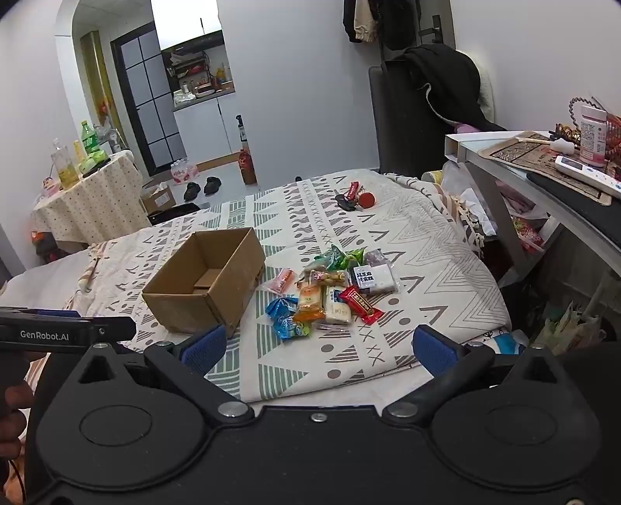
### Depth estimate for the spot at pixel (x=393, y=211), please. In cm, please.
67cm

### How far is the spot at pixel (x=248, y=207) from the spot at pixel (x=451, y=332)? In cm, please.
69cm

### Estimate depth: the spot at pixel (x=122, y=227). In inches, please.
41in

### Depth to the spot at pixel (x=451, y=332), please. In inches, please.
15in

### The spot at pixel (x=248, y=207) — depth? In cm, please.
87cm

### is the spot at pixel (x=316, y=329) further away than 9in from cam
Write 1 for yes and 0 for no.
1

